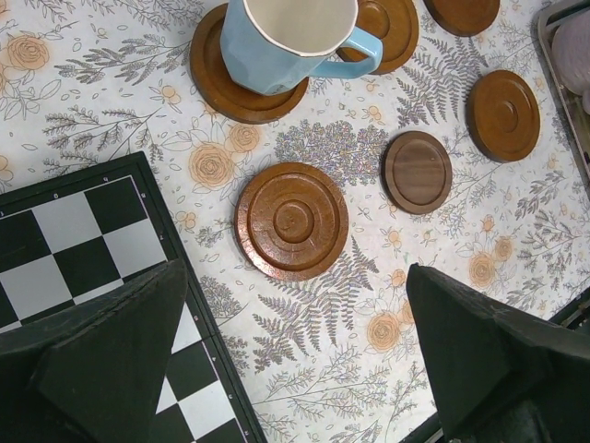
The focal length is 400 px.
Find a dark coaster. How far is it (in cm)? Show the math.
Pixel: (503, 113)
Edge pixels: (494, 72), (512, 161)
Apparent size = √((512 - 494)² + (161 - 72)²) = 91 px
Actual size ≈ 10.6 cm
Depth = focal length · actual size / apparent size = 400 · 10.6 / 91 = 46.6 cm
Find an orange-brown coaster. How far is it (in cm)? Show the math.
Pixel: (291, 209)
Edge pixels: (291, 162), (291, 280)
Apparent size = 280 - 162 = 118 px
Actual size ≈ 10.7 cm
Depth = focal length · actual size / apparent size = 400 · 10.7 / 118 = 36.3 cm
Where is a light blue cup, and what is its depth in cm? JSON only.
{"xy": [262, 34], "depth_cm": 24.3}
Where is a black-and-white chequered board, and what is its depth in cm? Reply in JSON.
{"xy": [23, 258], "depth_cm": 27.9}
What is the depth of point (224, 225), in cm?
35.2
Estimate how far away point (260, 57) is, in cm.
26.7
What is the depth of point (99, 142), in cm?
31.7
